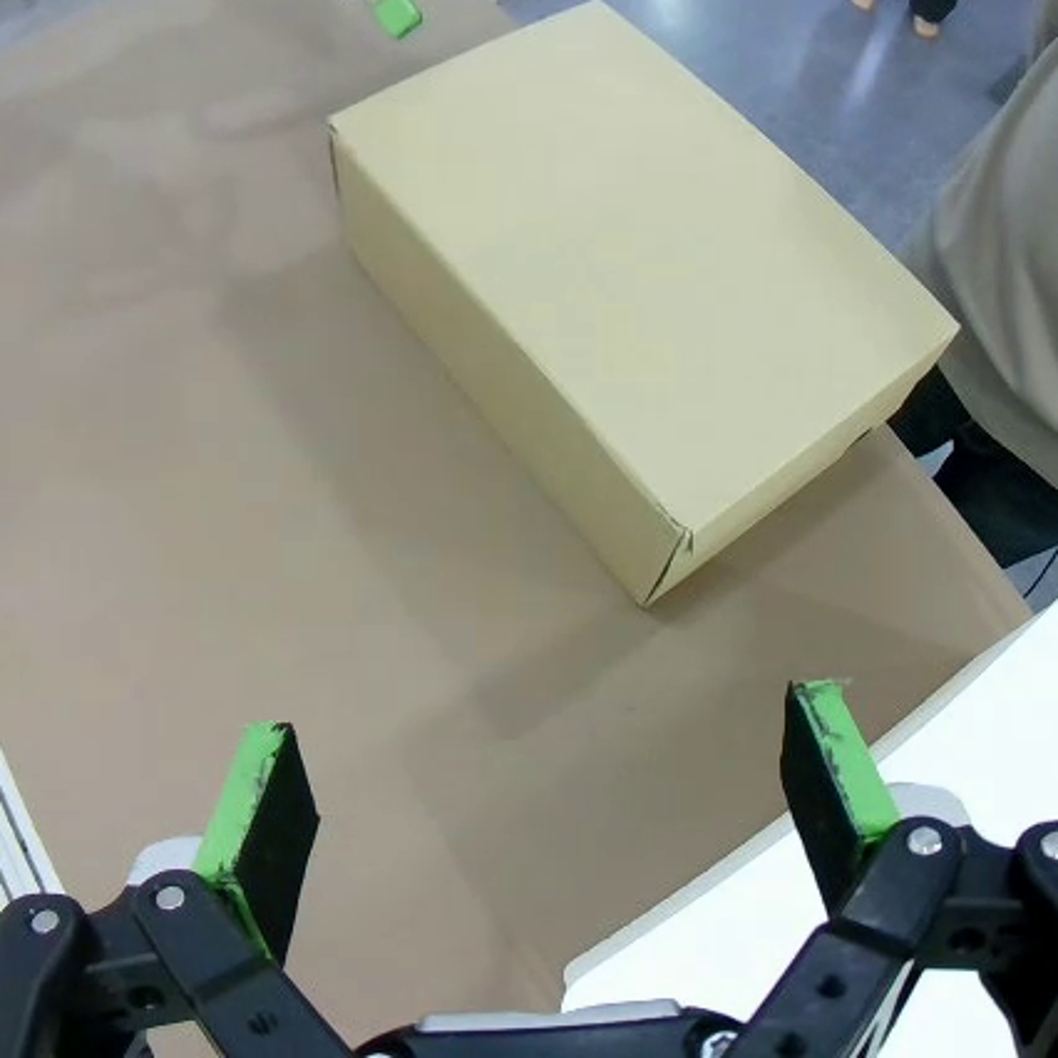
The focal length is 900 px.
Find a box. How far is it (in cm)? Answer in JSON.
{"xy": [664, 314], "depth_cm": 45.9}
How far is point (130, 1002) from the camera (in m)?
0.088
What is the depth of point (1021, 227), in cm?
56.8
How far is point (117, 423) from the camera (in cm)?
54.3
